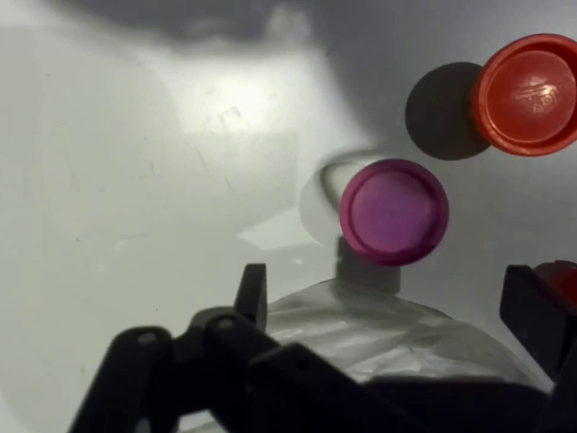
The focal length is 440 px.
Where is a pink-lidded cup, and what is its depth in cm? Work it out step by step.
Position in the image: (393, 213)
Edge pixels: (339, 212), (449, 212)
Span in pixels = 449 - 339 = 110 px
Physical span ≈ 5.0 cm
Distance = focal length * physical span / span in pixels = 440 * 5.0 / 110 = 20.0 cm
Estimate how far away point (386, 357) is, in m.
0.216
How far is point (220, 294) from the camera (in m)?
0.285
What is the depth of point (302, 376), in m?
0.088
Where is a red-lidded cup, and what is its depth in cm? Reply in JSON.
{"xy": [538, 96], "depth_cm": 19.3}
